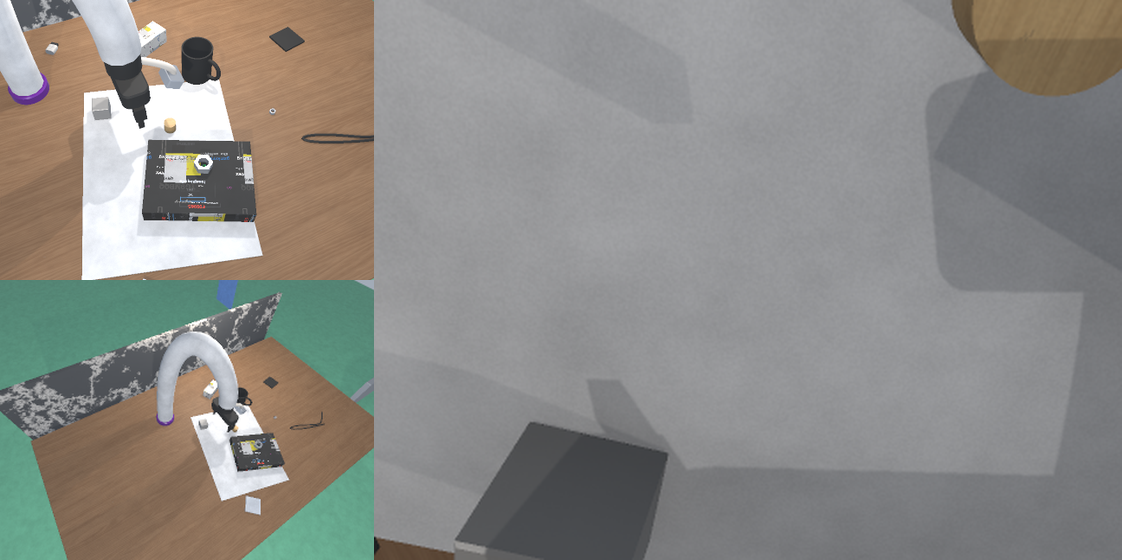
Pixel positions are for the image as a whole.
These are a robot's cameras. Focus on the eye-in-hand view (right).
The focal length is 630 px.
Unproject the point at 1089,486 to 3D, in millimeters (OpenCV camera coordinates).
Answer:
(89, 54, 160)

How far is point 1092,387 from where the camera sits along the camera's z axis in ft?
0.470

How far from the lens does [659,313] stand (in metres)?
0.150

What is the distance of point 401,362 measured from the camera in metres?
0.170

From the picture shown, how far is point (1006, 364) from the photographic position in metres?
0.144

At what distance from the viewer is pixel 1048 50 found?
3.38 inches

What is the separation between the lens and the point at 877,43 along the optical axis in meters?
0.111

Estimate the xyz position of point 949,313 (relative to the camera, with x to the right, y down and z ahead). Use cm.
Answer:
(4.5, 0.8, 13.9)

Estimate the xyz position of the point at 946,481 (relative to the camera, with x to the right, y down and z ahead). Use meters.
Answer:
(0.052, 0.053, 0.165)

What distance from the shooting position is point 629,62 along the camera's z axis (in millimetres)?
120

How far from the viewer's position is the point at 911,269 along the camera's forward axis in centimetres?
13.4

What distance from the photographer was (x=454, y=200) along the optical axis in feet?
0.467
